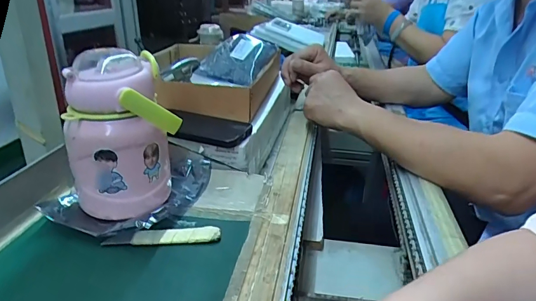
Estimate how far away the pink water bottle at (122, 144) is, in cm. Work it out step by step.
Opposite edges: (119, 47), (119, 220)
True span ~ 18.4 cm
Span in the image = 220 - 47 = 173 px
Focal length ~ 390 px
Depth = focal length * true span / span in the image = 390 * 18.4 / 173 = 41.5 cm
